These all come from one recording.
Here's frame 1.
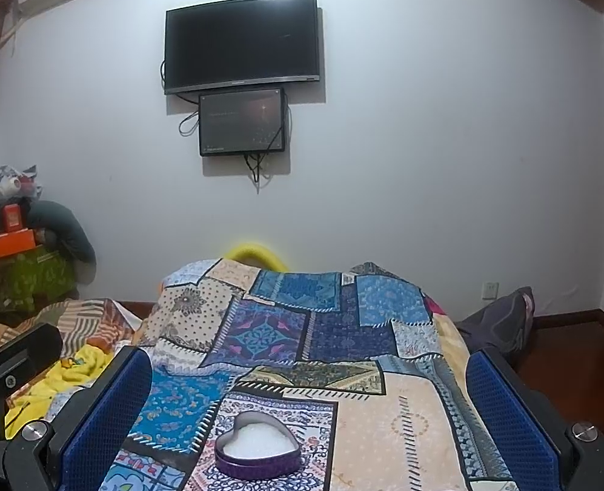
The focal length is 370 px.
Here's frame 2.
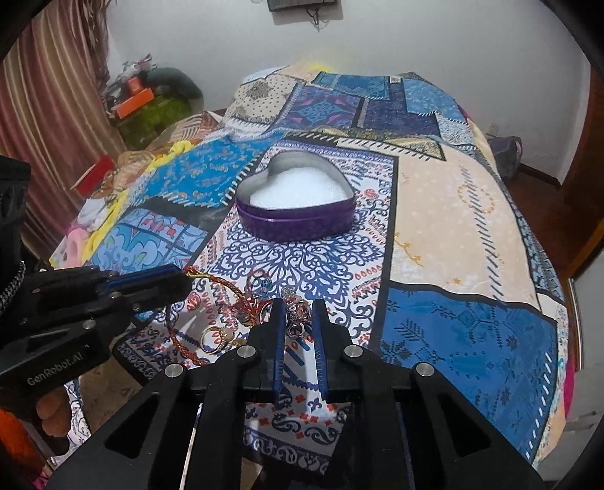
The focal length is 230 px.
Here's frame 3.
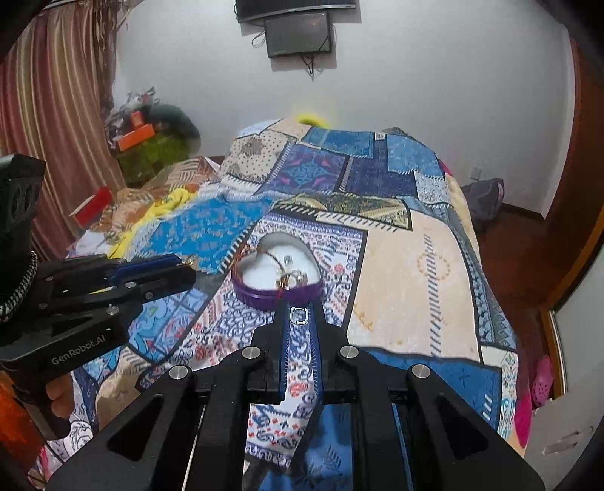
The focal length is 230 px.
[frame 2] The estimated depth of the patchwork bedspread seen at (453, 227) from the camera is 18.9 centimetres.
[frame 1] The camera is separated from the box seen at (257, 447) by 40.6 centimetres.
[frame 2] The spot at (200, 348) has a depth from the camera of 13.9 centimetres.
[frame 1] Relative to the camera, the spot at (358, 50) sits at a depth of 154.8 centimetres.
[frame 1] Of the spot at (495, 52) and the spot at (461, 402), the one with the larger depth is the spot at (495, 52).
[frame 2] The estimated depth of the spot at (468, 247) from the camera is 17.0 centimetres.
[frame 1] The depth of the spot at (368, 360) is 74.5 centimetres.
